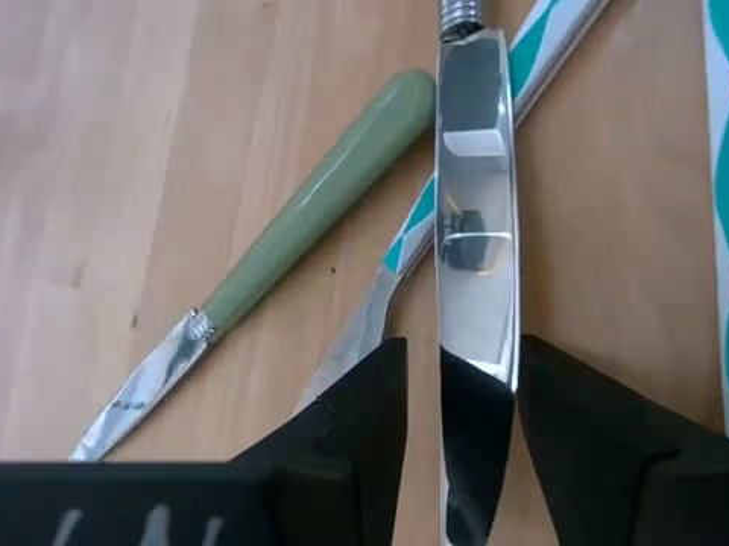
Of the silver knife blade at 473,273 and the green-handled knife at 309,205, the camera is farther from the green-handled knife.
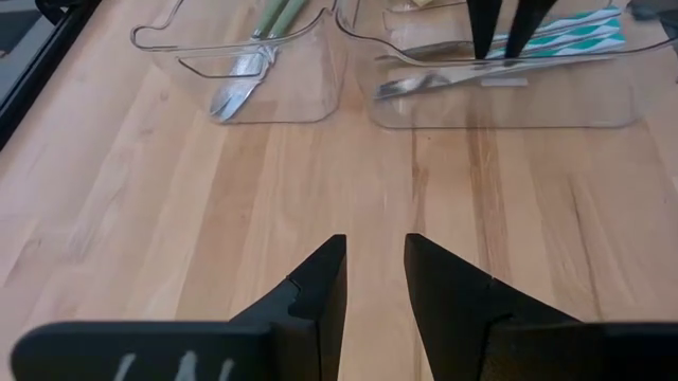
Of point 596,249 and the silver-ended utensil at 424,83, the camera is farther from the silver-ended utensil at 424,83.
